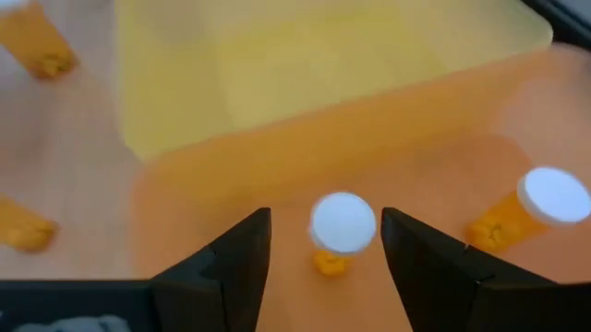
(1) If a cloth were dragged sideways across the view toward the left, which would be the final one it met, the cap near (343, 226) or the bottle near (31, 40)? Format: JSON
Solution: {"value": "the bottle"}
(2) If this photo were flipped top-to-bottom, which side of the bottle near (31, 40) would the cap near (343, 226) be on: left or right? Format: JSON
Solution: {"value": "right"}
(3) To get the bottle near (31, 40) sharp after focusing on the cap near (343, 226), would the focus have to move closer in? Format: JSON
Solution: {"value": "no"}
